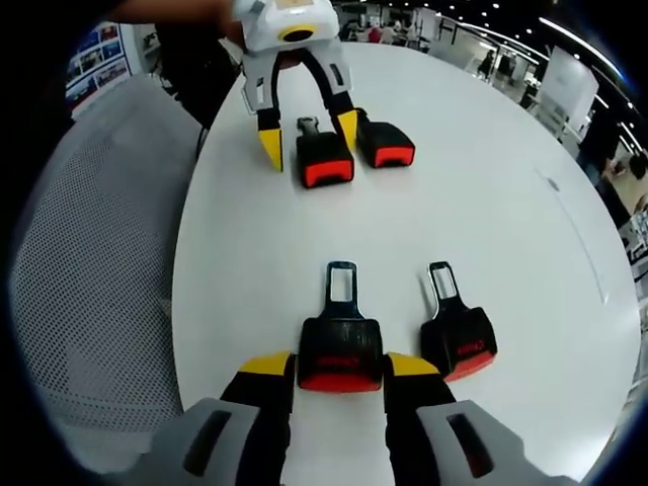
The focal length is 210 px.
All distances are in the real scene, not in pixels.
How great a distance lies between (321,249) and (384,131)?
0.509 feet

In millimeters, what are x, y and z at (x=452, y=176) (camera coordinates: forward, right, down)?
(226, 152, -92)

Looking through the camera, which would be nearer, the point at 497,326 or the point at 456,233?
the point at 497,326

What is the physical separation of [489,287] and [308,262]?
17.2 centimetres

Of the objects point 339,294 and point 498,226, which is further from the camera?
point 498,226

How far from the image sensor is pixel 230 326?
15.0 cm

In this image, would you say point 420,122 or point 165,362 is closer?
point 165,362

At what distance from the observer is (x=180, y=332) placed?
145 mm

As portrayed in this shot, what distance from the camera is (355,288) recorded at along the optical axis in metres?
0.160

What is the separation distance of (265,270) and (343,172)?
0.385 ft

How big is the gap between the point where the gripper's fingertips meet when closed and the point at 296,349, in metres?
0.036

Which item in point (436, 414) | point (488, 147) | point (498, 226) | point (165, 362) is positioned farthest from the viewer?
point (488, 147)

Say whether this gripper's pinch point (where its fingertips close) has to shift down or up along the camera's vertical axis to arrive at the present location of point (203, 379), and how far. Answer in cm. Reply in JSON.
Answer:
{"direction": "down", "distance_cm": 4.2}

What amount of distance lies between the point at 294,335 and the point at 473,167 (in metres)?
0.306

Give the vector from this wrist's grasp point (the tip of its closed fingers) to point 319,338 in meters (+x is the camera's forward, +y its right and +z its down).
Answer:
(-0.011, -0.010, -0.012)

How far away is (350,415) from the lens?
0.120 meters

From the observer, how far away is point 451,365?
10.5 cm

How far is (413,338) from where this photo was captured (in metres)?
0.146

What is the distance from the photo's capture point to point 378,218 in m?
0.196

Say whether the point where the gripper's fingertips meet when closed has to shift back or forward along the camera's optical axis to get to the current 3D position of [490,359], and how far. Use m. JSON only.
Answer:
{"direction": "back", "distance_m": 0.025}

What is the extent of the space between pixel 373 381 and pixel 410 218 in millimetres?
150

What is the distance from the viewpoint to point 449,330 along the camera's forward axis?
0.394 feet

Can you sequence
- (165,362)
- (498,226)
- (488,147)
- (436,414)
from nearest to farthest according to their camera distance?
(436,414) < (165,362) < (498,226) < (488,147)

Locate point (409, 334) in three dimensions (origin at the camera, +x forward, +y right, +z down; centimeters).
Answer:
(14.7, 6.0, 6.4)

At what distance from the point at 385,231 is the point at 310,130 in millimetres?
171

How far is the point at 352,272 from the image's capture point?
0.167 metres

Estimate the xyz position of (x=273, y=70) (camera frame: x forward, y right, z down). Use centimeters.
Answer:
(14.7, -5.4, -17.4)
